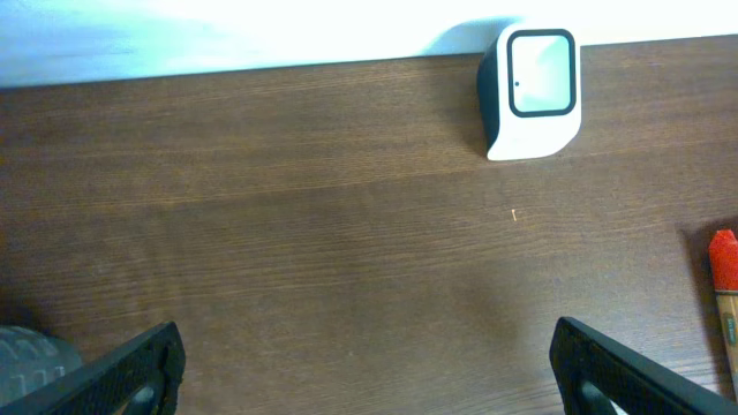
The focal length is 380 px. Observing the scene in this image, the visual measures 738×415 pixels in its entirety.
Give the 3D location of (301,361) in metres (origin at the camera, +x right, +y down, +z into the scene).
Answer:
(-0.068, 0.150, 0.367)

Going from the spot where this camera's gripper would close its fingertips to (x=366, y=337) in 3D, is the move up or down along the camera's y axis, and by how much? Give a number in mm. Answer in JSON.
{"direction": "down", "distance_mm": 96}

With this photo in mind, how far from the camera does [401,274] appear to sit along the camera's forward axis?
1.299ft

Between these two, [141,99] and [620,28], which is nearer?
[141,99]

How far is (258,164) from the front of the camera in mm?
409

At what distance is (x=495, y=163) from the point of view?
43.6 cm

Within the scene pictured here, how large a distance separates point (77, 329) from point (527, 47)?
1.700 ft

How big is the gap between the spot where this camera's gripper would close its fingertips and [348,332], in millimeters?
298

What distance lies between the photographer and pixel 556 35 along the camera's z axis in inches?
14.76

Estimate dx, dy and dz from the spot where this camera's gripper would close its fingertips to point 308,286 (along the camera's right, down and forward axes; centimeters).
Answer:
(-6.3, 4.6, 28.9)

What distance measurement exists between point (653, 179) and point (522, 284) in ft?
0.718

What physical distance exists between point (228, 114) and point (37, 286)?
0.825 feet

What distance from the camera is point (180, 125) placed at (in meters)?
0.410

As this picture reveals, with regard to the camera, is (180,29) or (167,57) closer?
(180,29)

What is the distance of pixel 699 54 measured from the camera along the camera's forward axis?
50.2 cm

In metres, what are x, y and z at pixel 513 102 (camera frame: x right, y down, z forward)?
(0.144, -0.108, 0.376)

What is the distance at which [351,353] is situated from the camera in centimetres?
37.3

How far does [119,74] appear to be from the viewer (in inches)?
16.17

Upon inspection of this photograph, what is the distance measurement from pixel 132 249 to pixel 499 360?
0.392 meters

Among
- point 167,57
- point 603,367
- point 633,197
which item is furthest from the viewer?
point 633,197

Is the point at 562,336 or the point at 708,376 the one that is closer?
the point at 562,336

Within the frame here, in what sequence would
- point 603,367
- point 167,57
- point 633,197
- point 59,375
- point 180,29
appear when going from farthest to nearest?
1. point 633,197
2. point 167,57
3. point 180,29
4. point 59,375
5. point 603,367

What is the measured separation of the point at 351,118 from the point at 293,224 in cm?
13.8

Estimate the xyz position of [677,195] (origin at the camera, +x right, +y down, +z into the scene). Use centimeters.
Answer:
(37.2, -1.6, 45.0)

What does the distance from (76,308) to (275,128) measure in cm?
26.4

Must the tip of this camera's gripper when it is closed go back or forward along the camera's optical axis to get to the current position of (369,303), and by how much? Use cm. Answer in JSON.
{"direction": "forward", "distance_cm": 29.1}

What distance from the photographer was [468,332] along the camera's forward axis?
1.276 feet
